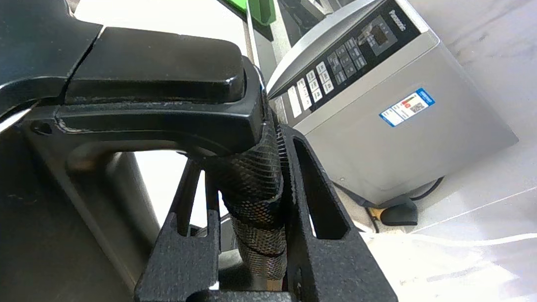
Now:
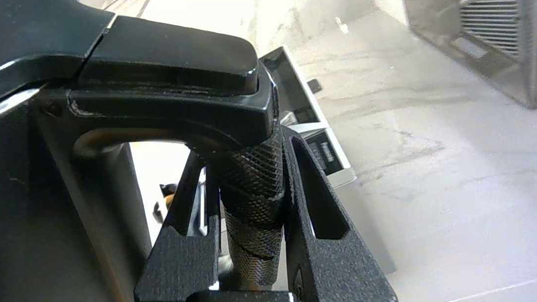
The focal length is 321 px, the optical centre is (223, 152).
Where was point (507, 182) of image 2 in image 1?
out of view
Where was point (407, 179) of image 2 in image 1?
[526, 28]
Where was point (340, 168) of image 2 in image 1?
[417, 34]
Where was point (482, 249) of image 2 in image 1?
out of view
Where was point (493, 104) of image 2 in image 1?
out of view
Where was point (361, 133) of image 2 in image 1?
out of view
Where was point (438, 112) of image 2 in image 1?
out of view
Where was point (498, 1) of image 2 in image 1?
out of view
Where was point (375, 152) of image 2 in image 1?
[474, 7]
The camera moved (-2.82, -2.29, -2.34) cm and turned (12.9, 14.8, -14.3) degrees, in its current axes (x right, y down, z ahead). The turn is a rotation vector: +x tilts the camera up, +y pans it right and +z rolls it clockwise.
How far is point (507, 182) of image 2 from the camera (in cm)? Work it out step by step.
In image 1: out of view, so can't triangulate
Depth by eye ≈ 68.1 cm
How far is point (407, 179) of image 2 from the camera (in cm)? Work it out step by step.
In image 1: (526, 28)
Lens distortion: small
With the camera's turn undone = (526, 28) rotated by (-12.9, -14.8, 14.3) degrees = (400, 172)
Parallax in x = 400 - 407 = -7 px, too small to triangulate
Depth by eye ≈ 79.2 cm
